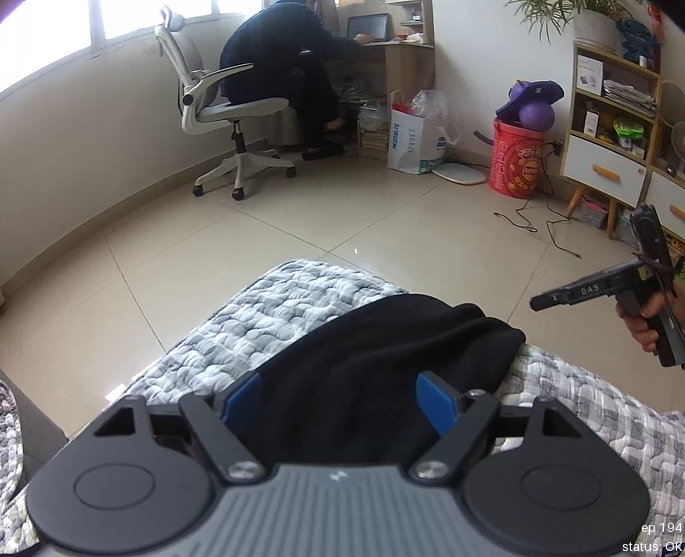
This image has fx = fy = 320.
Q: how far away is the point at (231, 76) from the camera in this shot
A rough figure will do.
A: The point at (231, 76) has a depth from the camera of 1.2 meters.
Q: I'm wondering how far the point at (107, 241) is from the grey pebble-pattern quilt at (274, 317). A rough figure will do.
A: The Euclidean distance from the grey pebble-pattern quilt at (274, 317) to the point at (107, 241) measures 1.6 meters.
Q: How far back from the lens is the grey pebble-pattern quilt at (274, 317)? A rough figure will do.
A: The camera's distance to the grey pebble-pattern quilt at (274, 317) comes out to 0.3 meters.
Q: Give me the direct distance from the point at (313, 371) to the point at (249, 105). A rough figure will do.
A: The real-world distance between the point at (313, 371) and the point at (249, 105) is approximately 1.5 meters.
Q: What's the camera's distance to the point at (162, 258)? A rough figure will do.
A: The camera's distance to the point at (162, 258) comes out to 1.1 meters.
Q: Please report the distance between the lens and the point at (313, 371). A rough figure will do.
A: Seen from the camera, the point at (313, 371) lies at a depth of 0.2 meters.
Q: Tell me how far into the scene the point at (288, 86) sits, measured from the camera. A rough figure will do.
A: The point at (288, 86) is at a depth of 1.3 meters.
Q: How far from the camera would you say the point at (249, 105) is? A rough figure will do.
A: The depth of the point at (249, 105) is 1.3 meters.
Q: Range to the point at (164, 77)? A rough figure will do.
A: Seen from the camera, the point at (164, 77) lies at a depth of 1.3 meters.
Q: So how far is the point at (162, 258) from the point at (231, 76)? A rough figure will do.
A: The estimated distance from the point at (231, 76) to the point at (162, 258) is 0.9 meters.
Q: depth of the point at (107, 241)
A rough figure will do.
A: The picture puts the point at (107, 241) at a depth of 1.4 meters.
